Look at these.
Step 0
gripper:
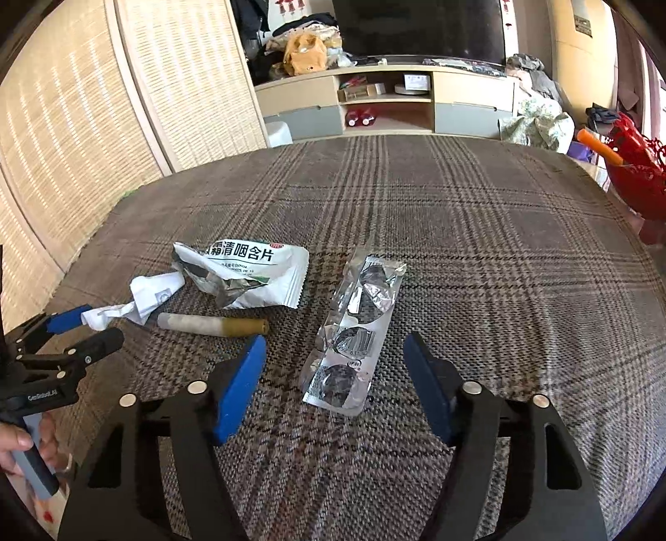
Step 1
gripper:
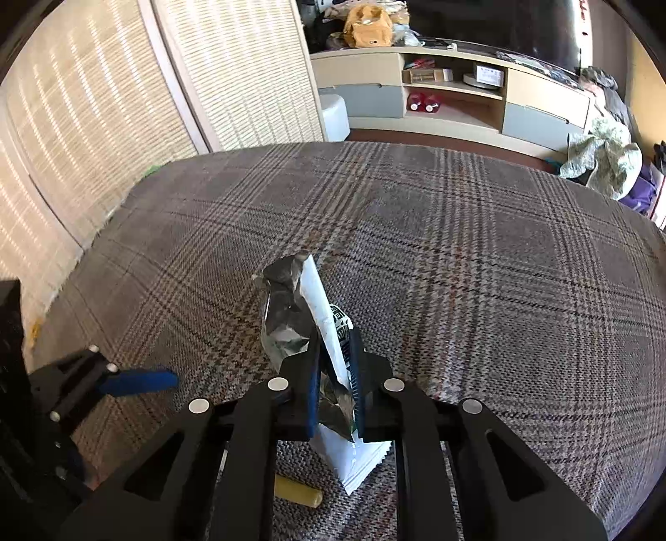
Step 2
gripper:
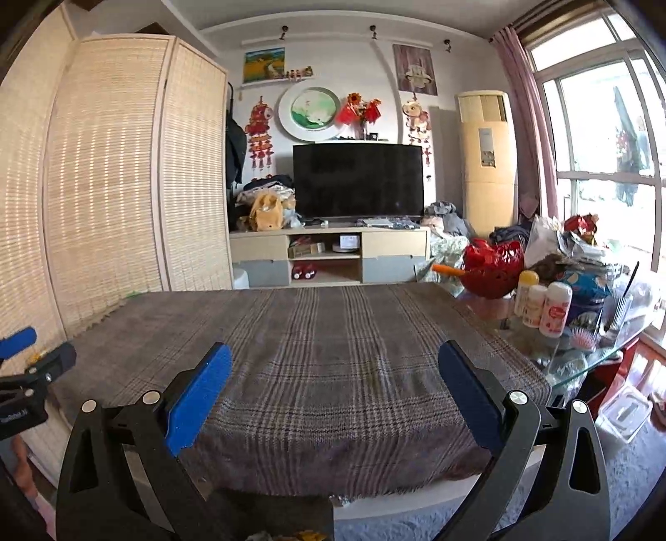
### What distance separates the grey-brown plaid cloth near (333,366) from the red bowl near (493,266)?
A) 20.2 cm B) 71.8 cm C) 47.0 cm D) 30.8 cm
C) 47.0 cm

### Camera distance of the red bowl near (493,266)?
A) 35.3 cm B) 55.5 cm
B) 55.5 cm

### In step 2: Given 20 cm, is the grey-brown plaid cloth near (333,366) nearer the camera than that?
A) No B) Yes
A) No

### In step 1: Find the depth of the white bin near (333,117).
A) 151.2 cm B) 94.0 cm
B) 94.0 cm

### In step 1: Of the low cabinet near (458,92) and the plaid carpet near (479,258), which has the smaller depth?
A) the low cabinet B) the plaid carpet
B) the plaid carpet

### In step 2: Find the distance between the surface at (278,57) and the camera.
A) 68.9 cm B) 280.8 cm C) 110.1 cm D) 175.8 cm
D) 175.8 cm

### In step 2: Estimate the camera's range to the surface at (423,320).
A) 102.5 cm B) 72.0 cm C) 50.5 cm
C) 50.5 cm

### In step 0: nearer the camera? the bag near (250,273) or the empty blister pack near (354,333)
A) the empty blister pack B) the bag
A) the empty blister pack

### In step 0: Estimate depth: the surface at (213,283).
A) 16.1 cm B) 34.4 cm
A) 16.1 cm

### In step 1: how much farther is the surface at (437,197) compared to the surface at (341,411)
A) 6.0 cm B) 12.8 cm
B) 12.8 cm

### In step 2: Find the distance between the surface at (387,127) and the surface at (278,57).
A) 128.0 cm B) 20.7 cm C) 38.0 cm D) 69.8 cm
A) 128.0 cm

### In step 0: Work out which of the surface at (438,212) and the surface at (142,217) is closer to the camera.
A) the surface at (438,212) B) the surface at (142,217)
A) the surface at (438,212)

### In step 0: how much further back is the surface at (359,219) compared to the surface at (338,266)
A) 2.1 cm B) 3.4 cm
B) 3.4 cm

